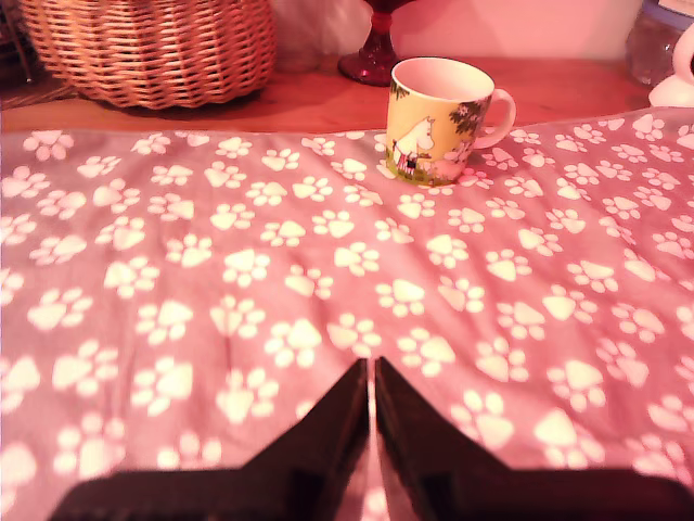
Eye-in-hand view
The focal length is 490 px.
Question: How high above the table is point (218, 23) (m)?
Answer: Around 0.085 m

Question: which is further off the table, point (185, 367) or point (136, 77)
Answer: Point (136, 77)

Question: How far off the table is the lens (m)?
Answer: Around 0.227 m

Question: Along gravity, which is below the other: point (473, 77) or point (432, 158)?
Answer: Point (432, 158)

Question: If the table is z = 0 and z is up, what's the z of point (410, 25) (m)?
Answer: Around 0.033 m

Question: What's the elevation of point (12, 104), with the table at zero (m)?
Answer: Around 0.000 m

